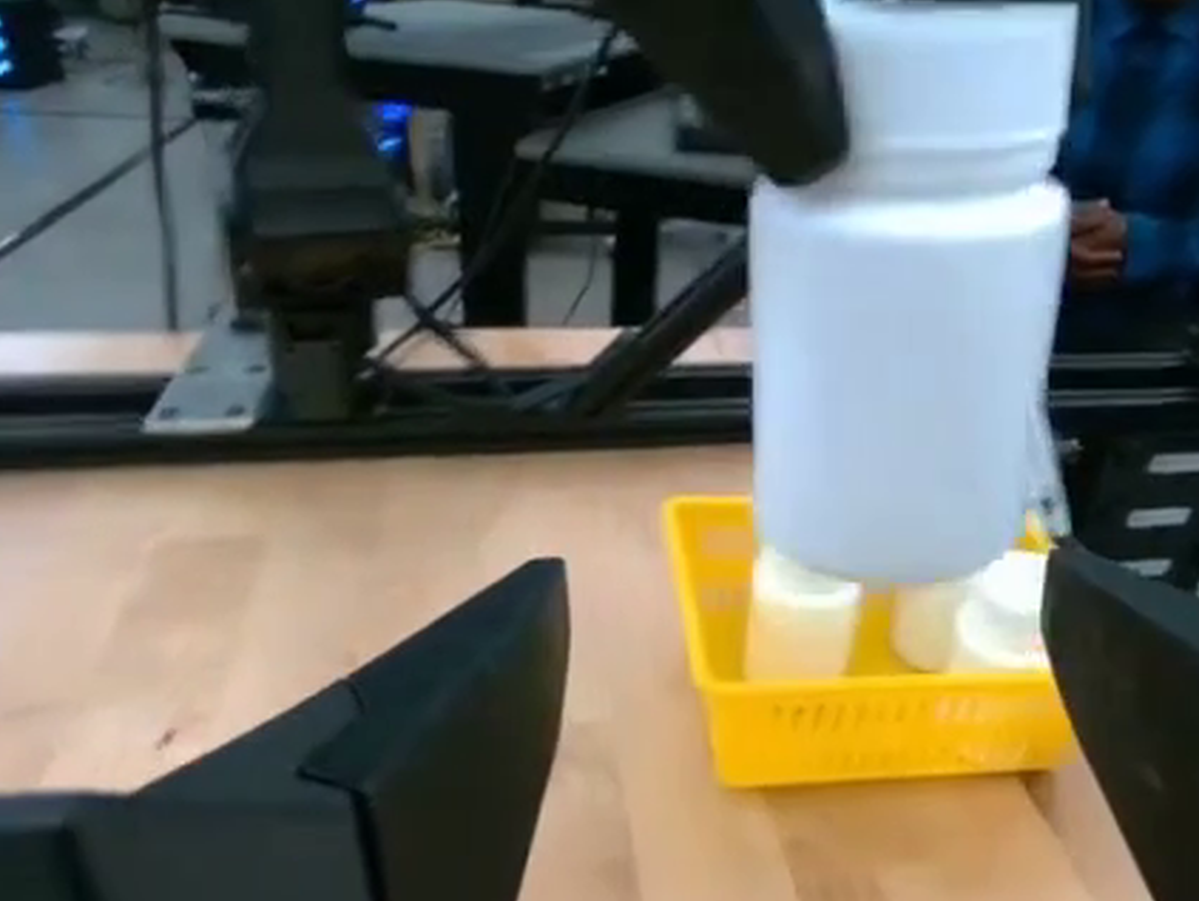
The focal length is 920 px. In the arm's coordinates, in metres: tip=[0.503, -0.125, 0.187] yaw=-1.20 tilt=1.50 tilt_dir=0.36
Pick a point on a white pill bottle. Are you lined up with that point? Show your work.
White pill bottle: at (907, 328)
Where the gripper would land if lowered straight down: below the image
Gap right in the image ≈ 0.009 m
Gap up in the image ≈ 0.006 m
Image right, in the arm's axes = (cos(yaw), sin(yaw)) = (cos(-1.20), sin(-1.20)) = (0.362, -0.932)
Image up, in the arm's axes = (-sin(yaw), cos(yaw)) = (0.932, 0.362)
Move = gap right × image right + gap up × image up = 0.009 × (0.362, -0.932) + 0.006 × (0.932, 0.362) = (0.009, -0.006) m
New position = tip + move = (0.503, -0.125) + (0.009, -0.006) = (0.512, -0.131) m
Length of the move = √(0.009² + (-0.006)²) = 0.011 m
Lined up (within 0.02 m)? 0.011 < 0.02, so yes
